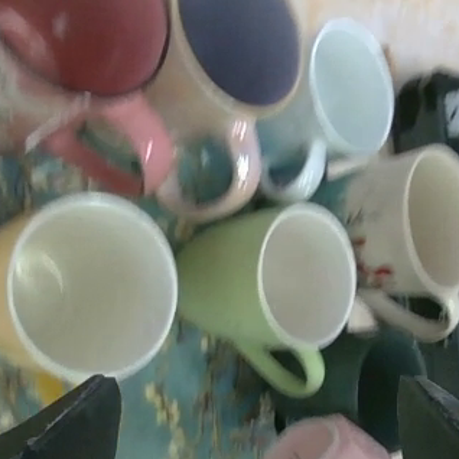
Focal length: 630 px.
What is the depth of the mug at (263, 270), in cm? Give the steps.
Physical size ≈ 10.1 cm
Endpoints: (208, 228), (340, 329)
Size in pixels = √((340 − 208)² + (329 − 228)²) = 166 px
Depth = focal length × physical size ÷ size in pixels = 630 × 10.1 ÷ 166 = 38.3 cm
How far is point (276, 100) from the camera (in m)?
0.324
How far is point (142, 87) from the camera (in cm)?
26.9
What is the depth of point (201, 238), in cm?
39.0
